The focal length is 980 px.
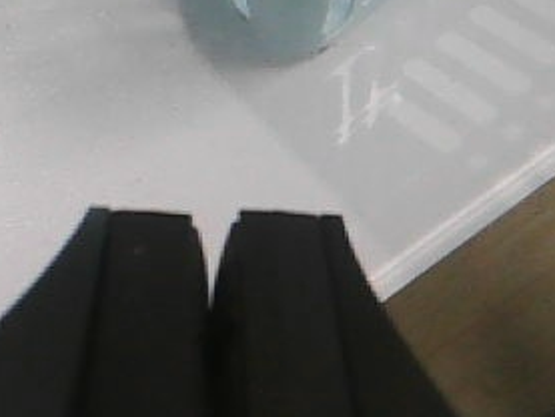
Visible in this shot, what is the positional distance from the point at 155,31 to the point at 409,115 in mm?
113

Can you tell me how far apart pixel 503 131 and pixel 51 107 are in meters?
0.185

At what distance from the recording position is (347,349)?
92 millimetres

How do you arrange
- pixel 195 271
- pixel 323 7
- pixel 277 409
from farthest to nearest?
1. pixel 323 7
2. pixel 195 271
3. pixel 277 409

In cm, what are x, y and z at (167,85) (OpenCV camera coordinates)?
(-4.6, -5.1, 40.5)

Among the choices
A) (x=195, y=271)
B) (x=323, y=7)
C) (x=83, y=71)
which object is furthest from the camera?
(x=83, y=71)

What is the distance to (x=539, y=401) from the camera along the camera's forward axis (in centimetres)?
113.3

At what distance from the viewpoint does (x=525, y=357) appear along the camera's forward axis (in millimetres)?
1147

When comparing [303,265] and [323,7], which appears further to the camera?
[323,7]

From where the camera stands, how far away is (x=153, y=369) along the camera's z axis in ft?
0.288

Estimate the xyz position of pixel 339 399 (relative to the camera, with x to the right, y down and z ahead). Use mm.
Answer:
(5, 15, 85)

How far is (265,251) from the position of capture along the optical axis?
0.105m

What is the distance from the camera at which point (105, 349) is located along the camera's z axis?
9.0 cm

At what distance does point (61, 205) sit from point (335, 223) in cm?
29.1

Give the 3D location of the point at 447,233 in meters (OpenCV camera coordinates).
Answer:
(0.065, 0.009, 0.388)

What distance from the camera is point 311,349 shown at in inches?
3.56

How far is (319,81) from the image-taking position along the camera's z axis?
0.405 meters

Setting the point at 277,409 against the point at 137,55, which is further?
the point at 137,55

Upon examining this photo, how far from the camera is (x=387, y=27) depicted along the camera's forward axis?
41.3cm

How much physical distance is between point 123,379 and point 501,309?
1.114m

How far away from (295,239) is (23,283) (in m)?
0.289

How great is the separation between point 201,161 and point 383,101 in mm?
79

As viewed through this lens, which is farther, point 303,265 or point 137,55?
point 137,55
